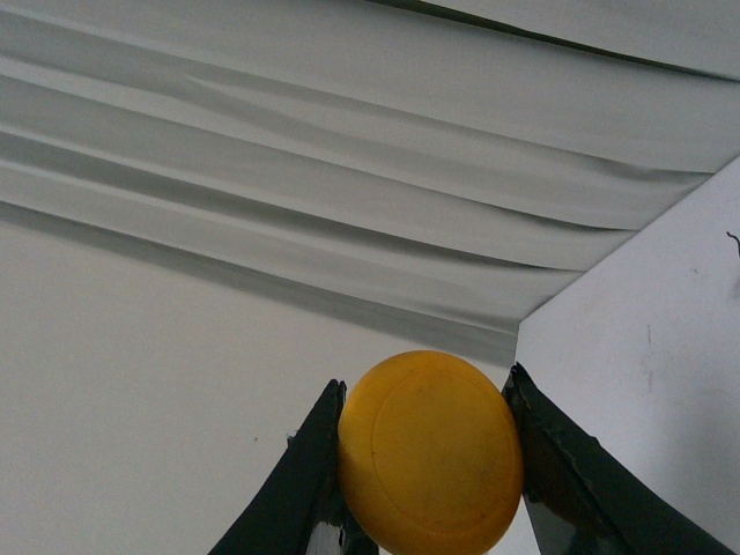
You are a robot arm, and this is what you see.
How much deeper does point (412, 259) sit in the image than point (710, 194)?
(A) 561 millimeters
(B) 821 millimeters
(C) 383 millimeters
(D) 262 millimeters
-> (D) 262 millimeters
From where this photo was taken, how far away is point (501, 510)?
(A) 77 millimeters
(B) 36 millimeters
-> (A) 77 millimeters
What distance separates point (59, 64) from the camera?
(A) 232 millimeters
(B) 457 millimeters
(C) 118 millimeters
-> (B) 457 millimeters
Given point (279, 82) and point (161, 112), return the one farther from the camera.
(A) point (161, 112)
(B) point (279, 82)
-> (A) point (161, 112)
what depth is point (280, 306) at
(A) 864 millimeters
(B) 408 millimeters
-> (A) 864 millimeters
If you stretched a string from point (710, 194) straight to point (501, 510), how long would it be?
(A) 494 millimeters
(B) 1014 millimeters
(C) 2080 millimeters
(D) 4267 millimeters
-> (A) 494 millimeters
